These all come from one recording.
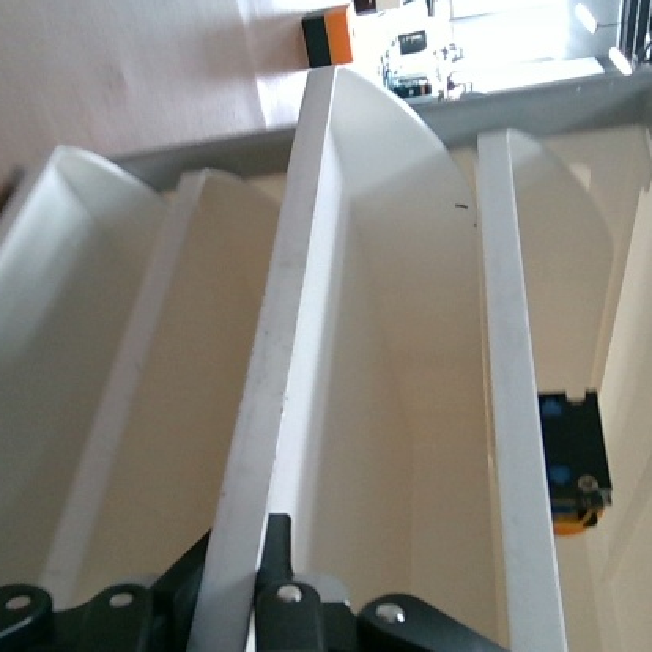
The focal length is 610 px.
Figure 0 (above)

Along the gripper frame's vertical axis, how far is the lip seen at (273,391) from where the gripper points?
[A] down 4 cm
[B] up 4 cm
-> [B] up 4 cm
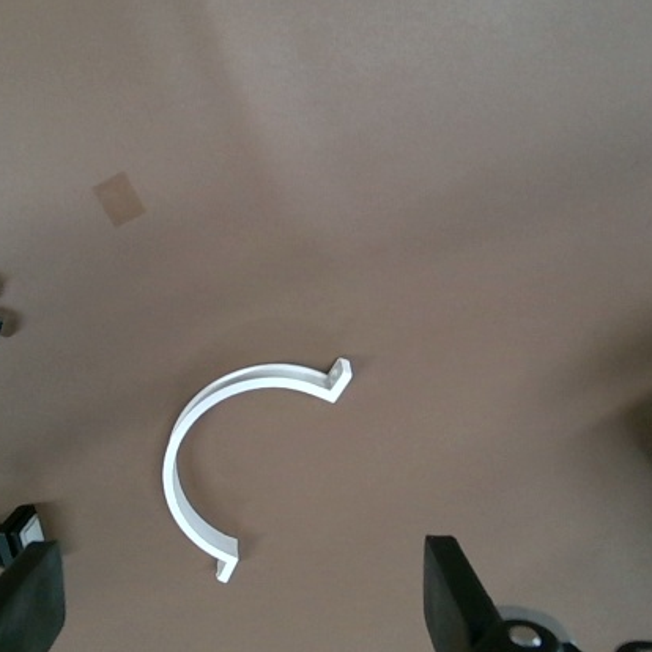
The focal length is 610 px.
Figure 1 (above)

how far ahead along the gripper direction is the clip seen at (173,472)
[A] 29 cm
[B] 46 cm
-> [A] 29 cm
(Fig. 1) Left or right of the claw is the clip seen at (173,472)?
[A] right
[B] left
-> [B] left
